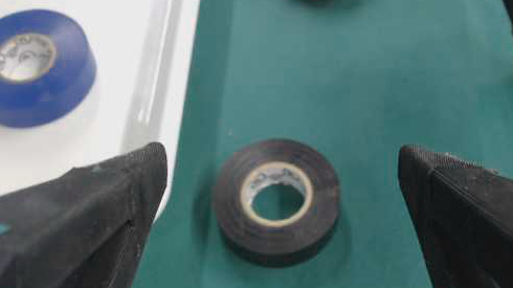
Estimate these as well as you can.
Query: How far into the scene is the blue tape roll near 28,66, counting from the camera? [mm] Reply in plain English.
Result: The estimated depth of the blue tape roll near 28,66 from the camera is 410 mm.
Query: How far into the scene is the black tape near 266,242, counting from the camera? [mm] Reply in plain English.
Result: The estimated depth of the black tape near 266,242 from the camera is 332 mm.
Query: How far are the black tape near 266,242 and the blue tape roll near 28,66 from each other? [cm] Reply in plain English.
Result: The real-world distance between the black tape near 266,242 and the blue tape roll near 28,66 is approximately 19.2 cm.
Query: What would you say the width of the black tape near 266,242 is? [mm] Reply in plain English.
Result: The breadth of the black tape near 266,242 is about 64 mm.
